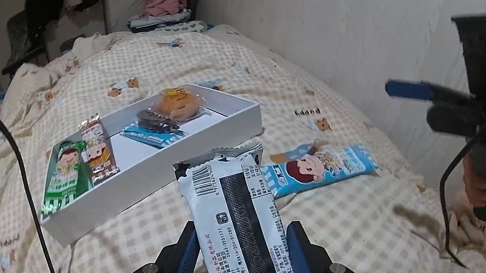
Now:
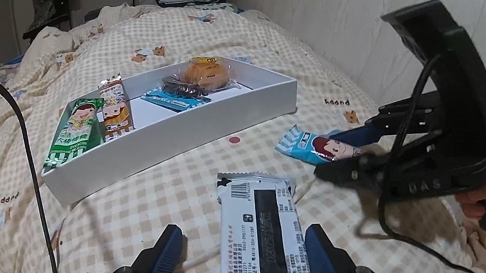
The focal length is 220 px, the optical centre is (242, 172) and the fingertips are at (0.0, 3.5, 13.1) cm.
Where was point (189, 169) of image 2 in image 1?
[166, 203]
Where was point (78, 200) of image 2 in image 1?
[76, 240]
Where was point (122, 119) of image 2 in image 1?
[104, 160]
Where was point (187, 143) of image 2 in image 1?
[164, 179]
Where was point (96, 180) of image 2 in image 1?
[89, 221]
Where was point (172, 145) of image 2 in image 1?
[153, 183]
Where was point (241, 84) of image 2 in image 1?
[211, 110]
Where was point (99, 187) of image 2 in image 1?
[92, 227]
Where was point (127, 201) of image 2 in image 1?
[117, 238]
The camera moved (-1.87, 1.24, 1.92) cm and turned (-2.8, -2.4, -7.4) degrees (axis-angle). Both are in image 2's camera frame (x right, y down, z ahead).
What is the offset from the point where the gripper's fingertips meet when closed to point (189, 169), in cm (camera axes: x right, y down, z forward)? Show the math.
Match in image 1: (166, 203)
Lens distortion: too large to triangulate
Depth ≈ 17.1 cm
Right of the camera = (x − centre x) × depth ÷ focal length = (189 − 242) × 17.1 ÷ 220 = -4.1 cm
Down from the camera = (y − centre y) × depth ÷ focal length = (169 − 172) × 17.1 ÷ 220 = -0.2 cm
Offset = (right, down, depth) − fingertips = (-4.1, -0.2, 17.1) − (0.0, 3.5, 13.1) = (-4.1, -3.7, 4.0) cm
Would closing now pinch that exact spot? no
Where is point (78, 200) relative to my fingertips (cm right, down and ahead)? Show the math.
Match in image 1: (76, 240)
Lens distortion: too large to triangulate
Depth ≈ 15.1 cm
Right of the camera ≈ -14.2 cm
Down from the camera ≈ 2.4 cm
Offset = (right, down, depth) − fingertips = (-14.2, 2.4, 15.1) − (0.0, 3.5, 13.1) = (-14.2, -1.1, 2.0) cm
Would closing now pinch that exact spot? no
